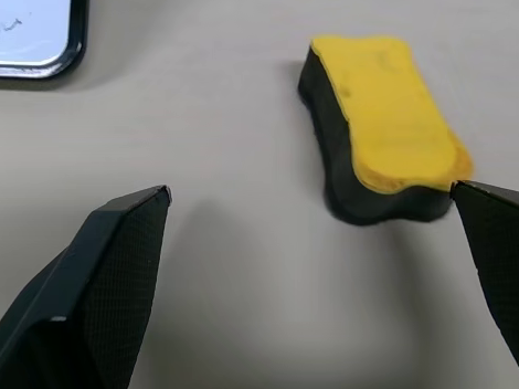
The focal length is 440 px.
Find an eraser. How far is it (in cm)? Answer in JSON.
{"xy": [394, 157], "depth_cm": 10.8}
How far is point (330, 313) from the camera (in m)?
0.11
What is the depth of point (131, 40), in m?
0.14
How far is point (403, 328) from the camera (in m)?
0.10
